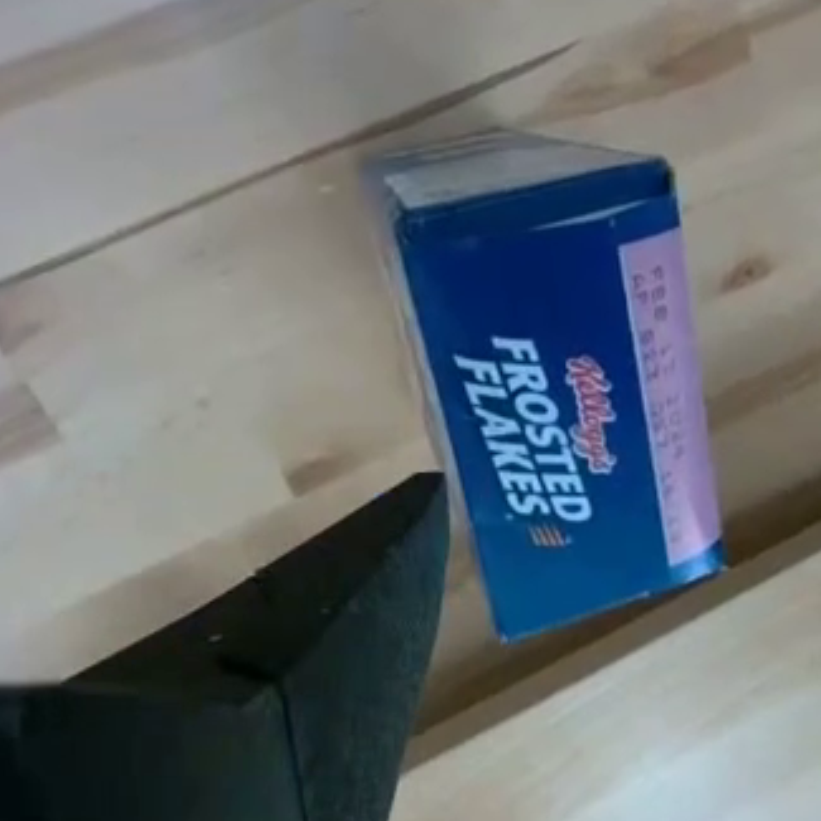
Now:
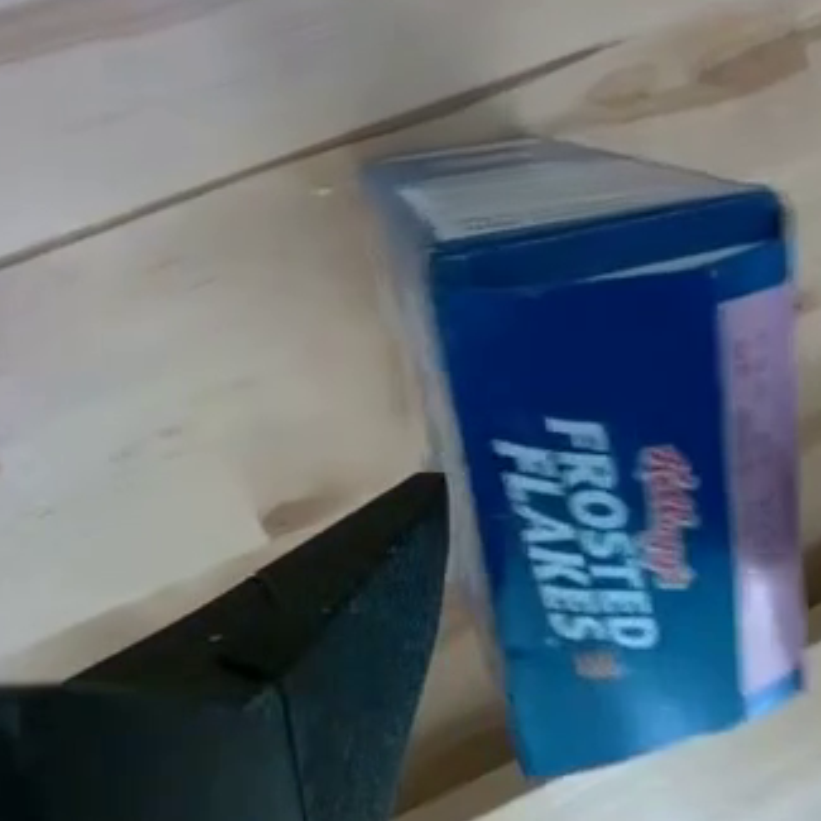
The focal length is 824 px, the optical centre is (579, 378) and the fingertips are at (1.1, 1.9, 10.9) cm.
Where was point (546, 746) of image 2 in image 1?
[513, 605]
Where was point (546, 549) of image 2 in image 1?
[499, 441]
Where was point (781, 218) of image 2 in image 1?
[672, 179]
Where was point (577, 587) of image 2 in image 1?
[525, 471]
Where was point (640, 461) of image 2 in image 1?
[567, 369]
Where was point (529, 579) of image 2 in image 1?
[489, 467]
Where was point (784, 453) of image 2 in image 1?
[687, 363]
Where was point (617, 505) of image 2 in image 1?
[550, 405]
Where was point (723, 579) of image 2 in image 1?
[643, 466]
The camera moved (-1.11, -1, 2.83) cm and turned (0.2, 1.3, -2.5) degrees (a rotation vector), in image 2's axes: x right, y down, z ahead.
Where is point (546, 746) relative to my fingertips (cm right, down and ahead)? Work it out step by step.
Same point in image 1: (513, 605)
Lens distortion: small
Without the rotation = (513, 605) rotated by (-0.2, -1.3, 2.5) degrees = (484, 605)
Disparity in y = 605 - 746 = -141 px
Pixels from centre = 605 - 378 = 227 px
Depth = (focal length * move down - pixels from centre * move ahead) / disparity = (824 * (-1) - 227 * 2.83) / (-141) = (-824 - 642.41) / (-141) = -1466.41 / (-141) = 10.4 cm
Right of the camera = (x - centre x) * depth / focal length = (546 - 579) * 10.4 / 824 = -0.4 cm
Down from the camera = (y - centre y) * depth / focal length = (746 - 378) * 10.4 / 824 = 4.6 cm
Offset = (right, down, depth) - fingertips = (-0.4, 4.6, 10.4) - (1.1, 1.9, 10.9) = (-1.5, 2.7, -0.5) cm
Would closing now pinch that exact spot? no
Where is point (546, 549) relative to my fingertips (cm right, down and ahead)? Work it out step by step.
Same point in image 1: (499, 441)
Lens distortion: small
Without the rotation = (499, 441) rotated by (-0.2, -1.3, 2.5) degrees = (477, 440)
Disparity in y = 440 - 549 = -109 px
Pixels from centre = 440 - 378 = 62 px
Depth = (focal length * move down - pixels from centre * move ahead) / disparity = (824 * (-1) - 62 * 2.83) / (-109) = (-824 - 175.46) / (-109) = -999.46 / (-109) = 9.2 cm
Right of the camera = (x - centre x) * depth / focal length = (546 - 579) * 9.2 / 824 = -0.4 cm
Down from the camera = (y - centre y) * depth / focal length = (549 - 378) * 9.2 / 824 = 1.9 cm
Offset = (right, down, depth) - fingertips = (-0.4, 1.9, 9.2) - (1.1, 1.9, 10.9) = (-1.5, 0.0, -1.7) cm
Would closing now pinch that exact spot? yes
